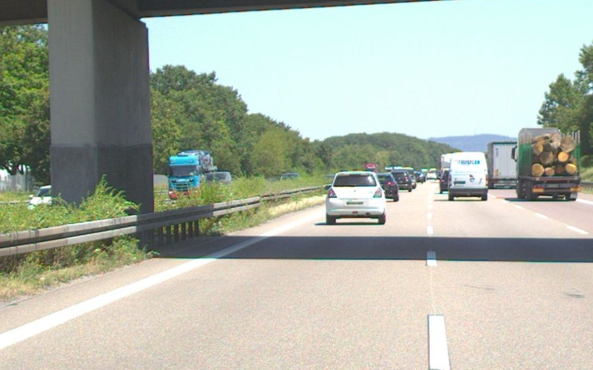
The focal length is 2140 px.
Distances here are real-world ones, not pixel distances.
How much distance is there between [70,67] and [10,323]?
65.2ft

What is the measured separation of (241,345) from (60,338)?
194cm

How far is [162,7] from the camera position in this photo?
4756cm

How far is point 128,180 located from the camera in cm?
4226

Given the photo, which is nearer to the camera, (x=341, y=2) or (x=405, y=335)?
(x=405, y=335)

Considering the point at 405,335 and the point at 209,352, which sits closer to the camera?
the point at 209,352

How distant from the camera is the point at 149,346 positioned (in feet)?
62.0

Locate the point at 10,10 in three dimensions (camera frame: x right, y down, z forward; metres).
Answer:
(-6.52, -3.95, 49.40)

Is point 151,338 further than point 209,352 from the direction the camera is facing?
Yes

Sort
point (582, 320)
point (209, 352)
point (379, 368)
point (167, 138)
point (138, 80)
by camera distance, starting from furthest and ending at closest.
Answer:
point (167, 138)
point (138, 80)
point (582, 320)
point (209, 352)
point (379, 368)

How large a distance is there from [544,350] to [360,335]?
231cm

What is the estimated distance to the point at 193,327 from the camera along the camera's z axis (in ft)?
68.1

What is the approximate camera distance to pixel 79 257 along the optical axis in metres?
32.2

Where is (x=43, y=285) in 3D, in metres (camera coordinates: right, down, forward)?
(-3.19, 1.26, 27.26)

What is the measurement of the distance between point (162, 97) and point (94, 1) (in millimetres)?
6753

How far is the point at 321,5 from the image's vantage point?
46940mm

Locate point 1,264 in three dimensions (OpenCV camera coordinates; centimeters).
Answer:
(-368, 99, 2704)

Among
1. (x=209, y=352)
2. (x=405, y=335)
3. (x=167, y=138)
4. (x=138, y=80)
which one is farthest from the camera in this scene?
(x=167, y=138)

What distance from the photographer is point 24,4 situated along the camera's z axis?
49223mm

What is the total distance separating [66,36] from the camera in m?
41.3

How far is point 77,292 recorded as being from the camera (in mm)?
26910

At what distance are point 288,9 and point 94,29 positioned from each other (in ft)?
23.6

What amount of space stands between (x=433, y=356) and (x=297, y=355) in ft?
3.87
